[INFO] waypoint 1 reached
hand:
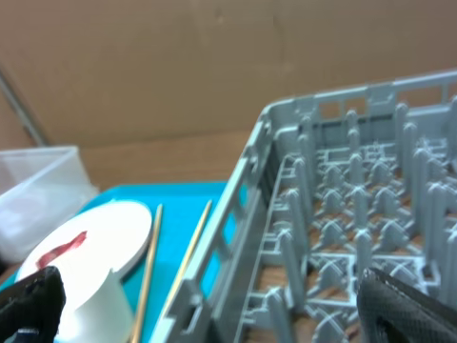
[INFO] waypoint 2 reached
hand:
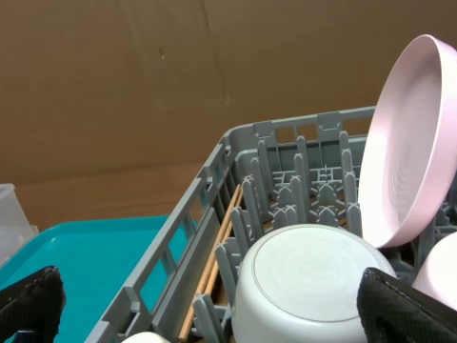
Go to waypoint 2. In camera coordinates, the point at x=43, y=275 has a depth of 0.083 metres.
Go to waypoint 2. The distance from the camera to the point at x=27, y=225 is 0.516 metres.
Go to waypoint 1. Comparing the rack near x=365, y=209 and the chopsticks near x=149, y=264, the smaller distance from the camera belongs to the rack.
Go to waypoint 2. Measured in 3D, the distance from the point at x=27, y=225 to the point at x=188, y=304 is 0.389 metres.
